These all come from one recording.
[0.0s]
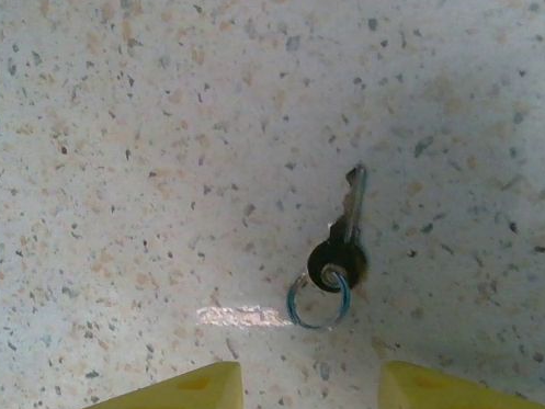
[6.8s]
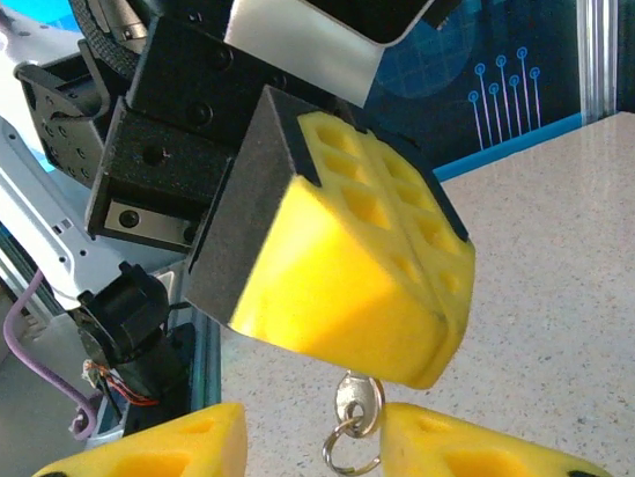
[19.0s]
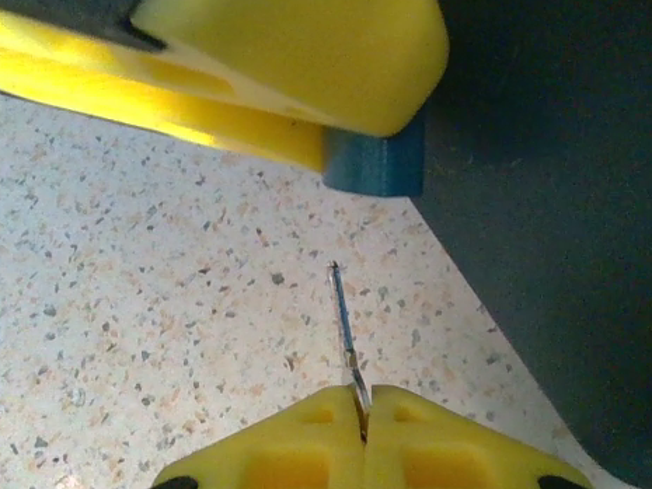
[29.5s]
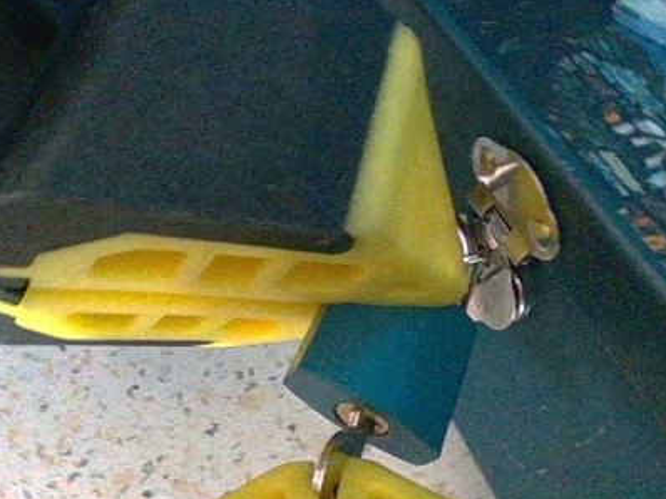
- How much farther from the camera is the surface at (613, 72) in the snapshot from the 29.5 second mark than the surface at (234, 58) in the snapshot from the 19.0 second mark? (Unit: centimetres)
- 6.1cm
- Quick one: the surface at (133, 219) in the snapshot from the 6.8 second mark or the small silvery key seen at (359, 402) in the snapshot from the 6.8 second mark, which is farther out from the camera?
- the surface at (133, 219) in the snapshot from the 6.8 second mark
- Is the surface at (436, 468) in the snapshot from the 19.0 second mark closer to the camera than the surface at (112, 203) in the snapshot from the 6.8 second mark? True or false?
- true
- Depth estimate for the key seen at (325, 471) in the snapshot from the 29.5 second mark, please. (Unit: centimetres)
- 8.6cm
